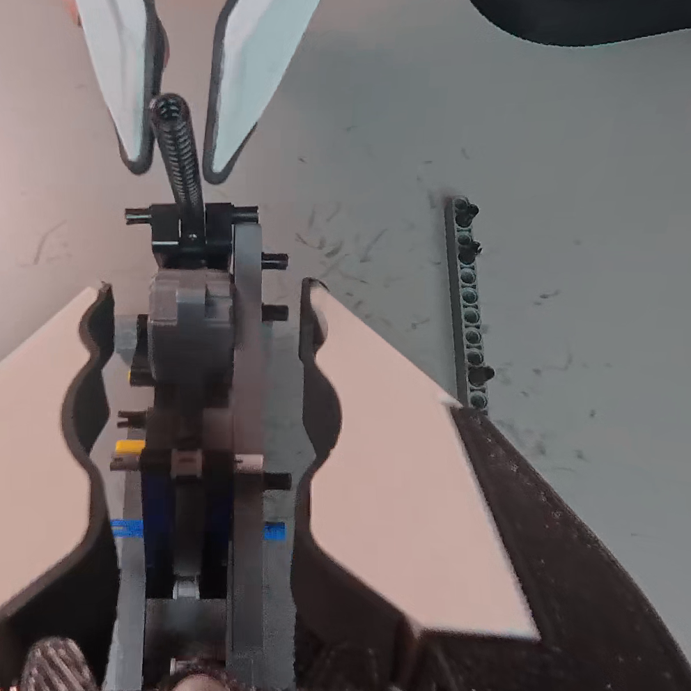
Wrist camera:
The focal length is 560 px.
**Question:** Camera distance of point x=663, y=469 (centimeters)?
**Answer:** 22.9 cm.

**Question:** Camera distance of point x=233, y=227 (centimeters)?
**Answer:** 15.5 cm.

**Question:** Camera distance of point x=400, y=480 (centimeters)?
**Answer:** 8.5 cm.

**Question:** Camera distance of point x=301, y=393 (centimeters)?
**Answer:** 20.5 cm.

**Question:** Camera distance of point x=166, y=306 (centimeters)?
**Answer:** 13.4 cm.

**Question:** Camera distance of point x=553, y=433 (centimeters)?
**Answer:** 22.4 cm.

